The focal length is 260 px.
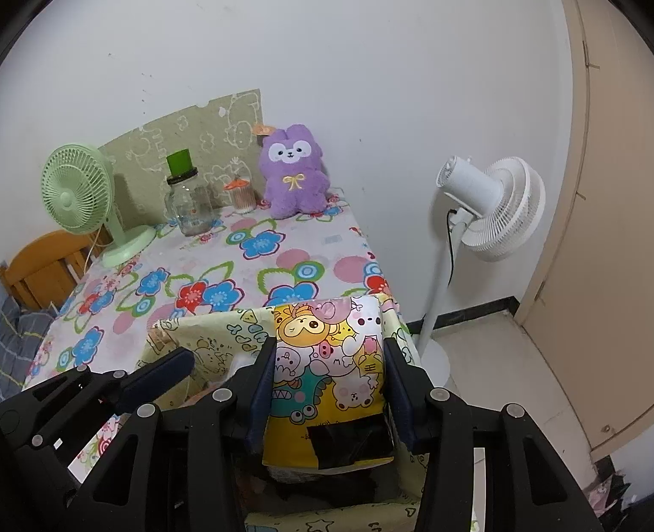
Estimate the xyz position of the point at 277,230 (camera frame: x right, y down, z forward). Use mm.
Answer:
(-94, -68, 491)

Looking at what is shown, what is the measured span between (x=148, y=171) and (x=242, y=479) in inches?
27.89

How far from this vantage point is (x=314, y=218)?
51.7 centimetres

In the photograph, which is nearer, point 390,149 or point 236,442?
point 236,442

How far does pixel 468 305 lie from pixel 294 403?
1.192m

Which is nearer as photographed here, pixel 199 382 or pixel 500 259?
pixel 199 382

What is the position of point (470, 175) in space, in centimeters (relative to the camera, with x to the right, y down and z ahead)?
(32.1, -20.8, 50.5)

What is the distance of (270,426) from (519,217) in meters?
0.578

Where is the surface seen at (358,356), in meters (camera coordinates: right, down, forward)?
(0.013, 0.036, 0.100)

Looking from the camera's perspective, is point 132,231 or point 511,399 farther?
point 511,399

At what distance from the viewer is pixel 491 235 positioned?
50.9 cm

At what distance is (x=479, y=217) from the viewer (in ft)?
1.842

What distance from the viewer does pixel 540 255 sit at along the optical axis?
869 millimetres

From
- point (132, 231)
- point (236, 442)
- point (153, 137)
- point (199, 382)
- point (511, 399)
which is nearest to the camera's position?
point (236, 442)

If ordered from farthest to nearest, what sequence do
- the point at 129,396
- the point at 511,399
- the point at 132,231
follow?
the point at 511,399 → the point at 132,231 → the point at 129,396

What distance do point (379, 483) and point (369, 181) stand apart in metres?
0.657

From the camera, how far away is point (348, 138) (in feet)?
1.954

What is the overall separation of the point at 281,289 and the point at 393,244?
1.727 feet

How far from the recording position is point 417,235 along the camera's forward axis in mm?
788

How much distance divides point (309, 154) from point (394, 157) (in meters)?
0.249

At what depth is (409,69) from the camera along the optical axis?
49.5cm

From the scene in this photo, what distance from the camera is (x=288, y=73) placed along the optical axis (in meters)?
0.481

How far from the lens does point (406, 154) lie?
24.94 inches
